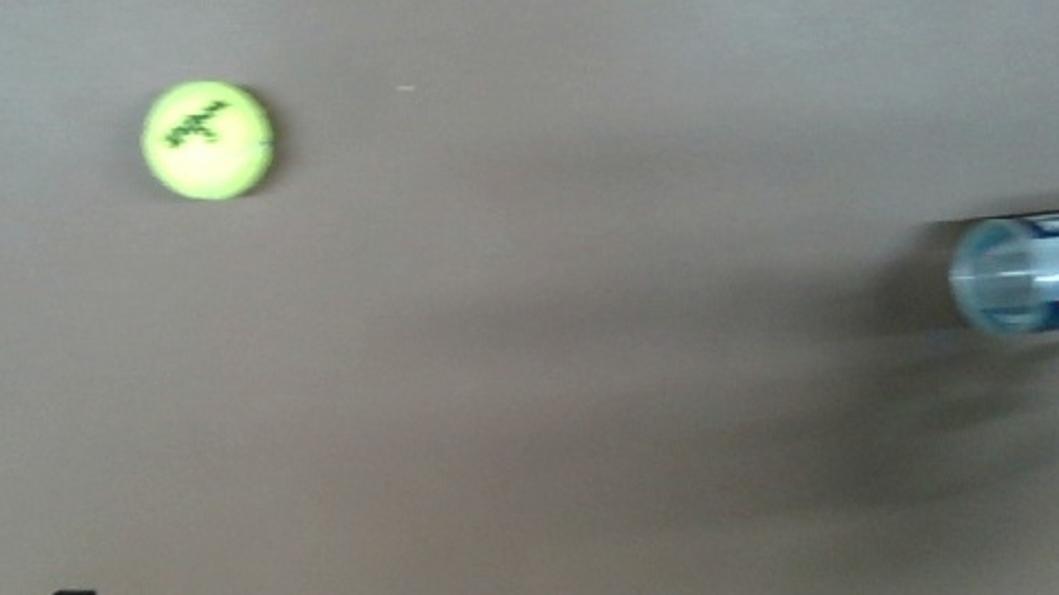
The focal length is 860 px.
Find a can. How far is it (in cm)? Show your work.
Location: (1026, 270)
Edges: (1029, 215), (1029, 332)
Apparent size = 332 - 215 = 117 px
True size ~ 7.4 cm
Distance = focal length * true size / apparent size = 860 * 7.4 / 117 = 54.4 cm
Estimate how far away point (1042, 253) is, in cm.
51.8
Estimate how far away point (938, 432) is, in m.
0.613
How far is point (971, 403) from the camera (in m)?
0.609
